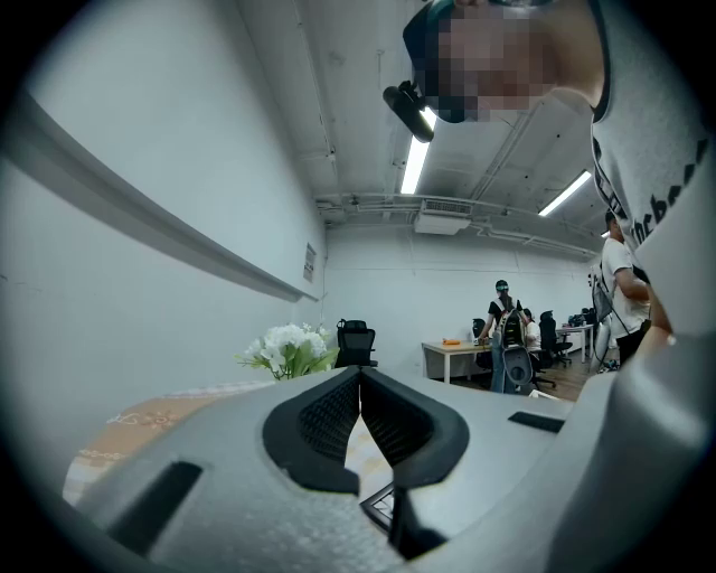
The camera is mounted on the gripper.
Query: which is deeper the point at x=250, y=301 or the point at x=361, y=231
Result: point at x=361, y=231
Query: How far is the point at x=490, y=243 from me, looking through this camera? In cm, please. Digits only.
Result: 318
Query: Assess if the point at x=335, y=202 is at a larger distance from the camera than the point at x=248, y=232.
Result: yes
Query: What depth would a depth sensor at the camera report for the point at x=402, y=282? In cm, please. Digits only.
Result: 311
